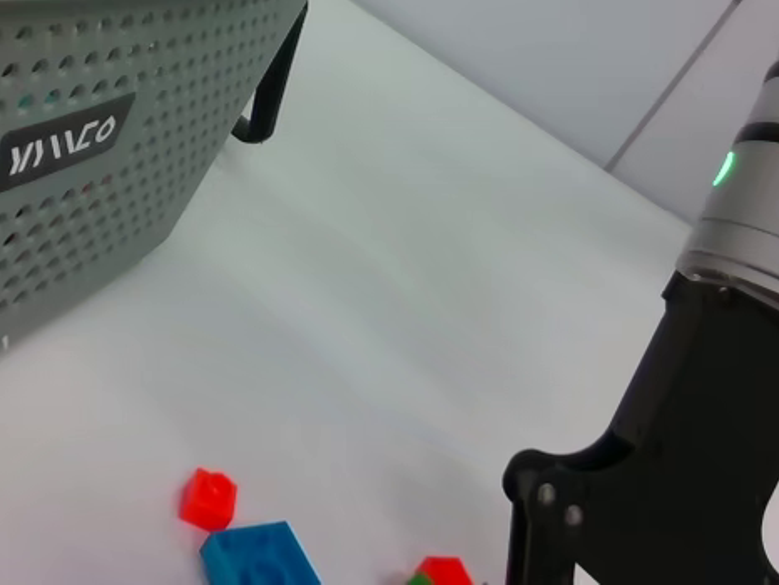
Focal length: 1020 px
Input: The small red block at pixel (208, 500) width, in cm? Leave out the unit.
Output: 1.7
